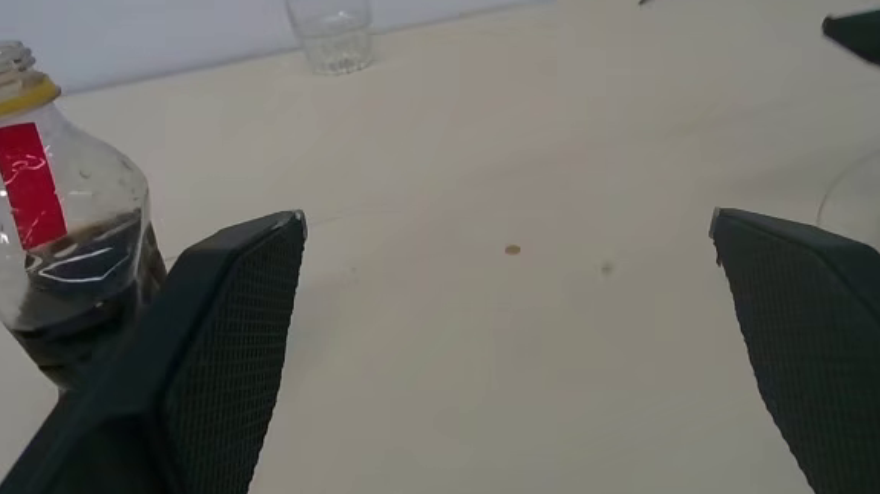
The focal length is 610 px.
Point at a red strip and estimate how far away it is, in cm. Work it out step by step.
Position in the image: (19, 150)
Edge pixels: (11, 126), (46, 240)
Size in pixels = √((46 − 11)² + (240 − 126)²) = 119 px
Real size ≈ 3.5 cm
Depth = focal length × real size / size in pixels = 610 × 3.5 / 119 = 17.9 cm
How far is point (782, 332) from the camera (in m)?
0.083
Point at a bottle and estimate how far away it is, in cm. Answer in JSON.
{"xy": [66, 262], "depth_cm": 18.0}
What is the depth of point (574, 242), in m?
0.312
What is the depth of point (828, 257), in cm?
7.4
